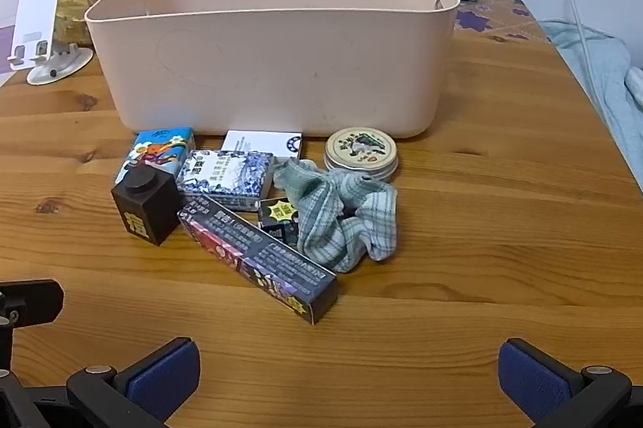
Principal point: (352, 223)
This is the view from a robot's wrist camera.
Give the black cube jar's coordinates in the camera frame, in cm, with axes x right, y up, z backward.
(-12.9, 1.9, -27.1)
